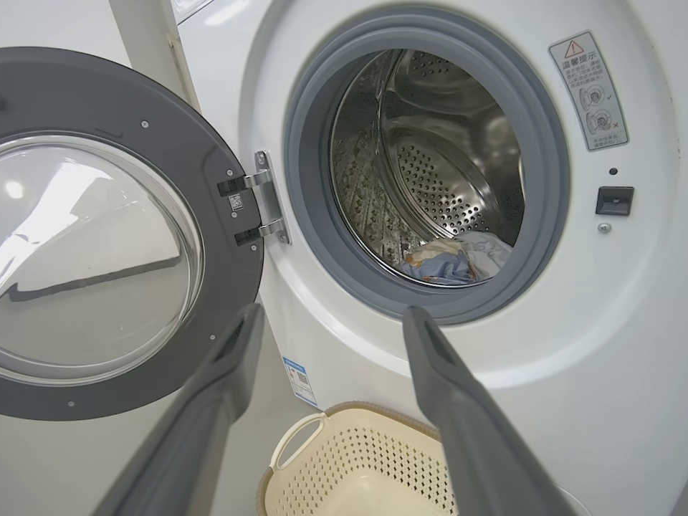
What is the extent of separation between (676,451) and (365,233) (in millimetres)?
485

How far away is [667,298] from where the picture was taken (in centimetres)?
24.9

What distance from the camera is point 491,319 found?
0.37 metres

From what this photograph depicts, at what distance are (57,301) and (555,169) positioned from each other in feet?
1.66

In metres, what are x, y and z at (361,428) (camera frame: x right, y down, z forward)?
(0.027, 0.253, 0.521)

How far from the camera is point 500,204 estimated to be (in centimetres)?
60.4

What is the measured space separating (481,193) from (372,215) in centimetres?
19.3

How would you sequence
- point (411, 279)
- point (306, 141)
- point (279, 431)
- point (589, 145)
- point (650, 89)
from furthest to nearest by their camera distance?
point (279, 431) → point (411, 279) → point (306, 141) → point (589, 145) → point (650, 89)

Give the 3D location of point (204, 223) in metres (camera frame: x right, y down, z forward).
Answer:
(-0.174, -0.043, 0.432)

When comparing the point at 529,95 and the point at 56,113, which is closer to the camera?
the point at 529,95

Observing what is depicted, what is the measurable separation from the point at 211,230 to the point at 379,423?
0.36m

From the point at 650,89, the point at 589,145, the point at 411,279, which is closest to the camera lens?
the point at 650,89

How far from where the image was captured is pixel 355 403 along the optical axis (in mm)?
510

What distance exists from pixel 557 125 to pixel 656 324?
16.1 cm

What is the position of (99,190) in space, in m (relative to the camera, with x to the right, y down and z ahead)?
(-0.264, -0.073, 0.362)

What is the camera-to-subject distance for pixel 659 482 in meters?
0.30

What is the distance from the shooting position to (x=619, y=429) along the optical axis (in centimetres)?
30.9

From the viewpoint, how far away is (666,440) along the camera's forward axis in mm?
288

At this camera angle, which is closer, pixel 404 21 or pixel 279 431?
pixel 404 21

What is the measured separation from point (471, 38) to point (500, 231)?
0.40 m

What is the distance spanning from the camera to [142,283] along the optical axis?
0.41 metres

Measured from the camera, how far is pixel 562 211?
0.28 m
